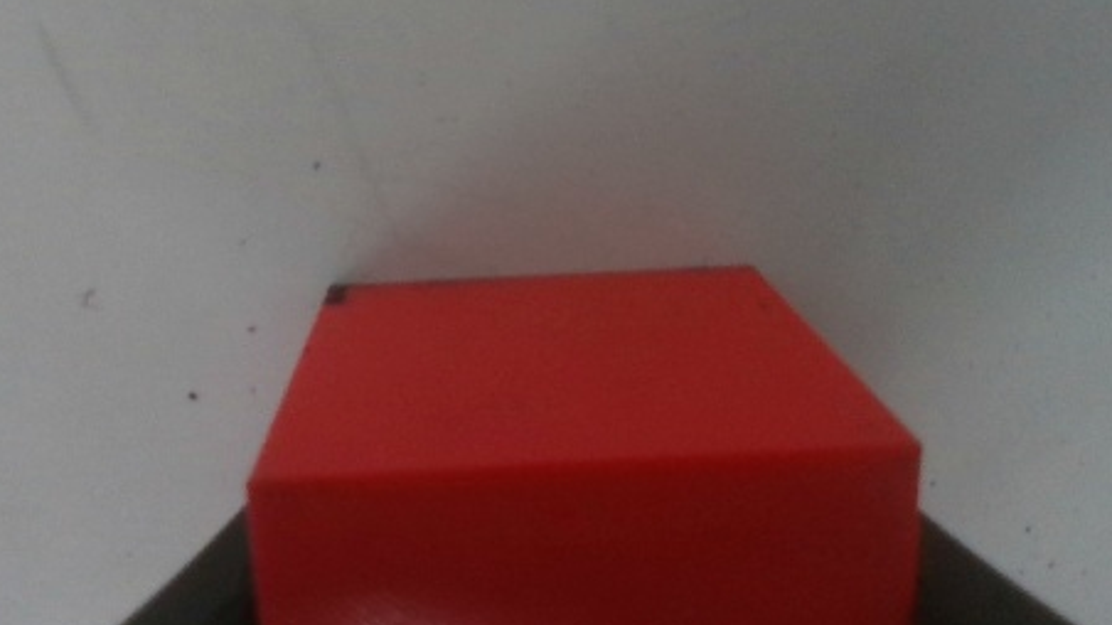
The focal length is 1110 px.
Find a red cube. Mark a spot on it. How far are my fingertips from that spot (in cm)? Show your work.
Where the fingertips would meet: at (570, 566), depth: about 11.9 cm
Red cube: at (586, 476), depth: about 8.5 cm
Ahead = object depth - fingertip depth = 8.5 - 11.9 = -3.4 cm
Right of the fingertips: about 0.0 cm
Down from the fingertips: about -1.6 cm
Straight-line distance = sqrt(ahead^2 + right^2 + down^2) = sqrt((-3.4)^2 + 0.0^2 + (-1.6)^2) = 3.8 cm
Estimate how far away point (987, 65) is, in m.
0.132
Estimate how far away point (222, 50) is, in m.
0.121
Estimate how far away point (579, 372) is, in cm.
10.2
